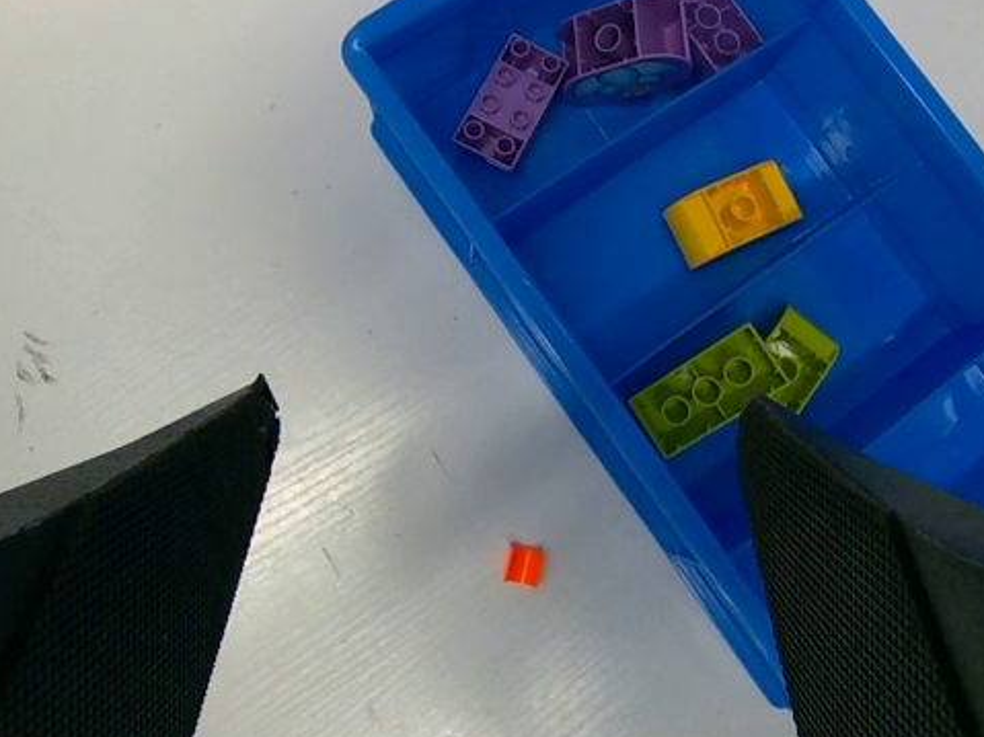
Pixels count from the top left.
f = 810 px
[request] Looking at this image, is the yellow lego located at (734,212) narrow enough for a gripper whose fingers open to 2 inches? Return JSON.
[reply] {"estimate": true}
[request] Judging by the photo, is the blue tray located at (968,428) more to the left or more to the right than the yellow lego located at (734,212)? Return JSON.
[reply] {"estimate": "right"}
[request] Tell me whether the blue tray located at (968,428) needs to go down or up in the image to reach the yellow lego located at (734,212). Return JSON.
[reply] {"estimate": "up"}
